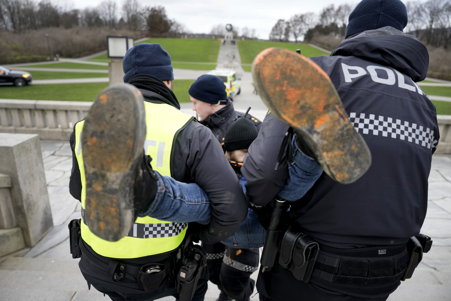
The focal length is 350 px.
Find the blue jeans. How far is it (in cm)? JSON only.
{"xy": [199, 202], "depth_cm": 99.4}
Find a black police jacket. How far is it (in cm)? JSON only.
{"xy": [385, 138], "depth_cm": 92.0}
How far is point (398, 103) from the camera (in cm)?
94.4
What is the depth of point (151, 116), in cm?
102.3
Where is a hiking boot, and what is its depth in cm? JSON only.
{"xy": [112, 160], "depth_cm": 71.3}
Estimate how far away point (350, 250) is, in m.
0.993
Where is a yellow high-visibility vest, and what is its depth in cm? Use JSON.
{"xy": [161, 162], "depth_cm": 100.3}
